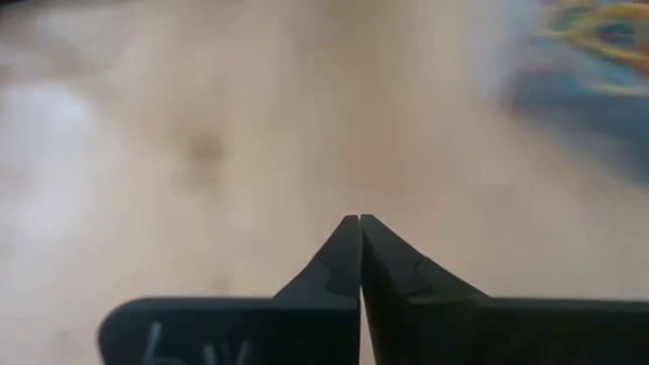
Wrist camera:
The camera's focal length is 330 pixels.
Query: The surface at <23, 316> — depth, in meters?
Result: 0.179 meters
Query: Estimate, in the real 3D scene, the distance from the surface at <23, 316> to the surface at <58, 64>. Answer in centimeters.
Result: 19.3 centimeters
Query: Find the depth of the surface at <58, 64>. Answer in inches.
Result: 10.3 inches
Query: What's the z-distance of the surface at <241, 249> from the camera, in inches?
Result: 7.0 inches
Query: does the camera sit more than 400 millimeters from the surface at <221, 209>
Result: no
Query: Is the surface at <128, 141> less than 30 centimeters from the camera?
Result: yes
